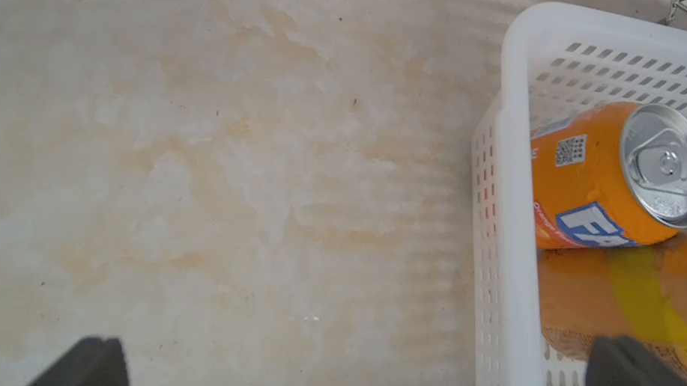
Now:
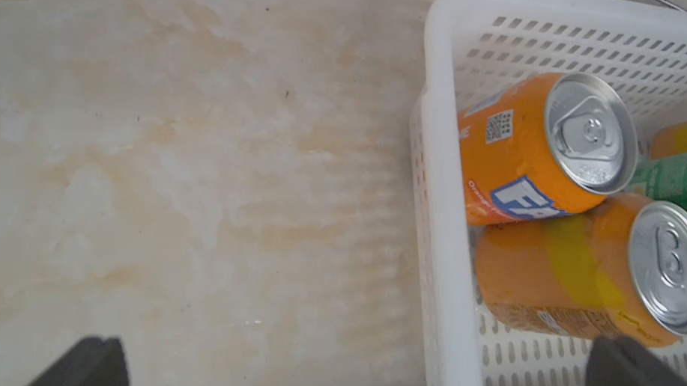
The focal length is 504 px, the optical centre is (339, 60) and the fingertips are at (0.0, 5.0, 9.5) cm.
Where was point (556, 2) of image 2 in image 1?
[633, 33]
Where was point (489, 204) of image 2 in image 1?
[553, 227]
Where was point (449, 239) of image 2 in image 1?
[518, 257]
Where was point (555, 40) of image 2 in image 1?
[628, 71]
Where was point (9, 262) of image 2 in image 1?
[96, 236]
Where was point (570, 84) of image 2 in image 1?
[646, 115]
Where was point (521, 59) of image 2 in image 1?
[591, 86]
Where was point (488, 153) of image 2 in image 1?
[557, 176]
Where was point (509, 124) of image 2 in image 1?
[582, 149]
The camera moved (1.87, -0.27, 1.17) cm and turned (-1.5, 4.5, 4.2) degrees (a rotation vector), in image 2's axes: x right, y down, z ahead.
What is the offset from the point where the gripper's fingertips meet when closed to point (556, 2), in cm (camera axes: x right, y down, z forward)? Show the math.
Same point in image 1: (633, 33)
Lens distortion: small
Corrected for the turn = (633, 33) rotated by (1.5, -4.5, -4.2) degrees = (580, 2)
Parallax in x = 580 - 556 = 24 px
Pixels from centre = 580 - 339 = 241 px
Depth = (focal length * move right - pixels from centre * move ahead) / parallax = (504 * 1.87 - 241 * 1.17) / 24 = (942.48 - 281.97) / 24 = 660.51 / 24 = 27.5 cm
Right of the camera ≈ 11.8 cm
Down from the camera ≈ -3.0 cm
Offset = (right, down, depth) - fingertips = (11.8, -3.0, 27.5) - (0.0, 5.0, 9.5) = (11.8, -8.0, 18.0) cm
Between the fingers? no
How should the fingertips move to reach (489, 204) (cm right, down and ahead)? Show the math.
Same point in image 1: (553, 227)
Lens distortion: small
Corrected for the turn = (553, 227) rotated by (1.5, -4.5, -4.2) degrees = (517, 194)
Parallax in x = 517 - 489 = 28 px
Pixels from centre = 517 - 339 = 178 px
Depth = (focal length * move right - pixels from centre * move ahead) / parallax = (504 * 1.87 - 178 * 1.17) / 28 = (942.48 - 208.26) / 28 = 734.22 / 28 = 26.2 cm
Right of the camera ≈ 7.8 cm
Down from the camera ≈ 7.0 cm
Offset = (right, down, depth) - fingertips = (7.8, 7.0, 26.2) - (0.0, 5.0, 9.5) = (7.8, 2.0, 16.7) cm
Between the fingers? no
